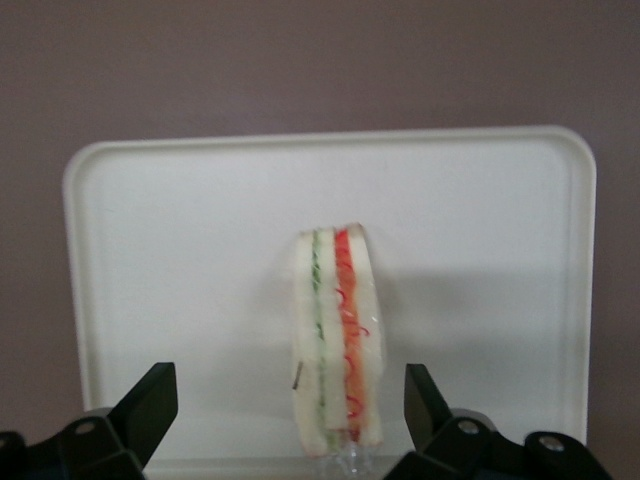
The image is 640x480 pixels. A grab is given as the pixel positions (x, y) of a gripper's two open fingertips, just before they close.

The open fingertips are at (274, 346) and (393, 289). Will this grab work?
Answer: Yes

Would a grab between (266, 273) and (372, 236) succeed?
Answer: No

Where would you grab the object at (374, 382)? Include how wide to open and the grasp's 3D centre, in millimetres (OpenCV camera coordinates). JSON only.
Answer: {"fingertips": [[277, 333], [394, 332]], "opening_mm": 76, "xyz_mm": [9, 58, 256]}

